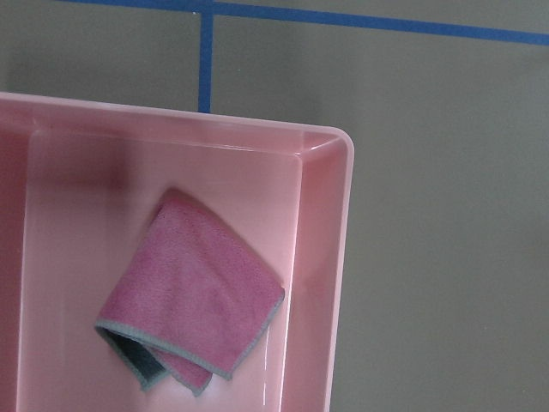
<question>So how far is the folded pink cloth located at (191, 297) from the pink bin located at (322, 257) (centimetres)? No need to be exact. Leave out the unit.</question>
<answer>11</answer>
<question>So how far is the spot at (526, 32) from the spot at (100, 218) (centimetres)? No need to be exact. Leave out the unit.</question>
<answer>41</answer>
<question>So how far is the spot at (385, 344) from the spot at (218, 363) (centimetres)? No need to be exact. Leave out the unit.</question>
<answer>16</answer>
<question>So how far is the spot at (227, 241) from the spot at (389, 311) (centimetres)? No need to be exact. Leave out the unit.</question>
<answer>16</answer>
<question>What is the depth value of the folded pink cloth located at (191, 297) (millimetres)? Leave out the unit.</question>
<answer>317</answer>
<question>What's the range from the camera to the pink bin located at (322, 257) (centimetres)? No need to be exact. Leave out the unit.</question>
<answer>28</answer>
